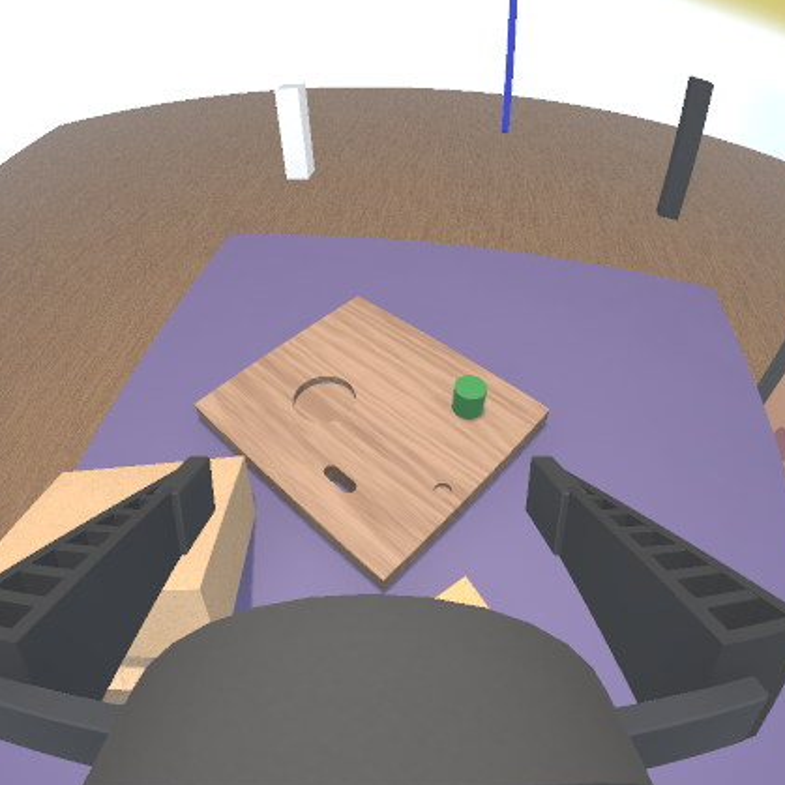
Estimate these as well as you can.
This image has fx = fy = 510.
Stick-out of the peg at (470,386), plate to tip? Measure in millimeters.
roughly 20 millimeters
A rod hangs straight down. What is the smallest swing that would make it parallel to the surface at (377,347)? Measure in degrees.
roughly 90°
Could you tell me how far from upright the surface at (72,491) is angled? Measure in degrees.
roughly 61°
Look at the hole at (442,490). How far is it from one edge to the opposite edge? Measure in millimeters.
roughly 11 millimeters
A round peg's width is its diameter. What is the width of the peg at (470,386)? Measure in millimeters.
roughly 22 millimeters
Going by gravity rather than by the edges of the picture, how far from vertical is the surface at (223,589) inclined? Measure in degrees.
roughly 0°
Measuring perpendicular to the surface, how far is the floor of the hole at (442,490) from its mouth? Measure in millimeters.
roughly 4 millimeters
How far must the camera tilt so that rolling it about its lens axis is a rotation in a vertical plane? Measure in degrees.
roughly 47°
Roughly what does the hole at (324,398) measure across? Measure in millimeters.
roughly 44 millimeters
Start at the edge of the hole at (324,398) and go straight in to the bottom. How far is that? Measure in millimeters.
roughly 7 millimeters
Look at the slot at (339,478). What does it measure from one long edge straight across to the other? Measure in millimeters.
roughly 9 millimeters
